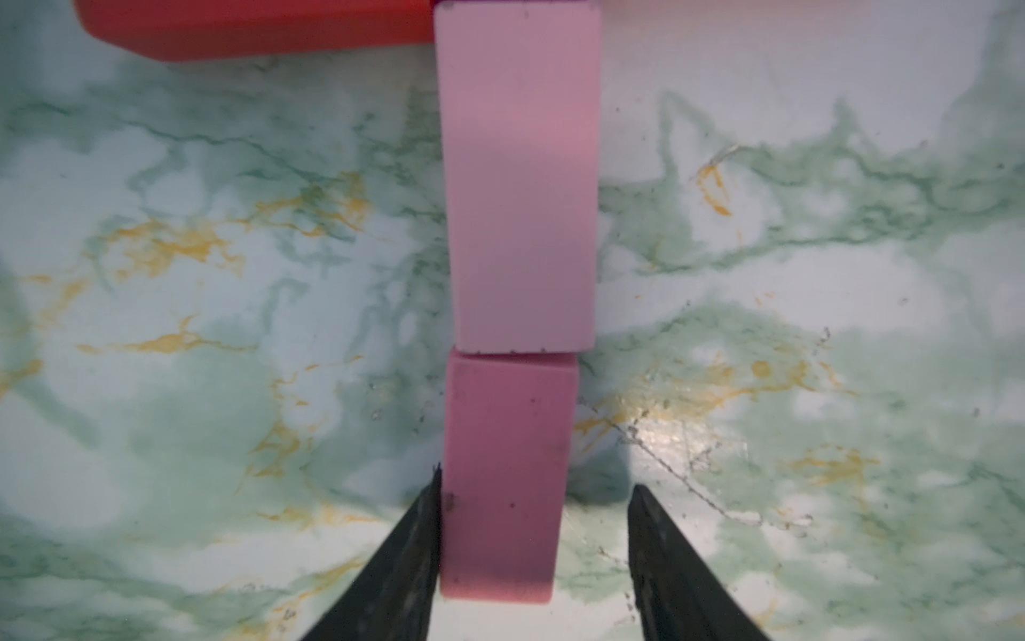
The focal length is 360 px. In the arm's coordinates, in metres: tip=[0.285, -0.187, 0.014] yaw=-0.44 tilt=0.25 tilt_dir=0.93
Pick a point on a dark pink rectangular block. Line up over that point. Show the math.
Dark pink rectangular block: at (508, 476)
Spot straight below the gripper: (529, 504)
Error right in the image ~ -0.005 m
Error up in the image ~ 0.018 m
Image right, in the arm's axes = (cos(yaw), sin(yaw)) = (cos(-0.44), sin(-0.44)) = (0.905, -0.426)
Image up, in the arm's axes = (-sin(yaw), cos(yaw)) = (0.426, 0.905)
Move = error right * image right + error up * image up = -0.005 * (0.905, -0.426) + 0.018 * (0.426, 0.905) = (0.003, 0.018) m
Target = tip + move = (0.285, -0.187) + (0.003, 0.018) = (0.288, -0.169) m
Distance to move = sqrt(0.003**2 + 0.018**2) = 0.018 m
Lined up before moving (within 0.02 m)? 0.018 < 0.02, so yes
